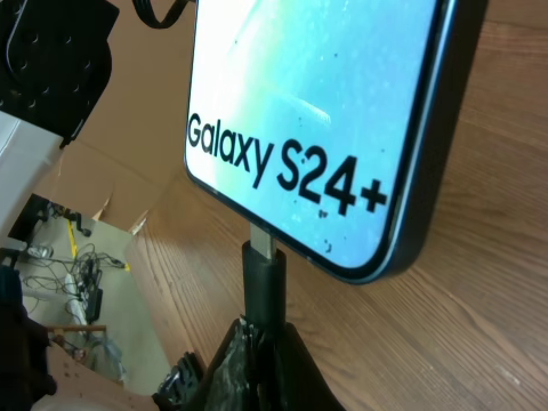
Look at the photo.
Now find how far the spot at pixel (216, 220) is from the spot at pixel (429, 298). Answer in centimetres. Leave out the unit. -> 45.8
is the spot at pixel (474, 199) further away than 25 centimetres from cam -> Yes.
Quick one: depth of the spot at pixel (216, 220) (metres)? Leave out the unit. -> 0.786
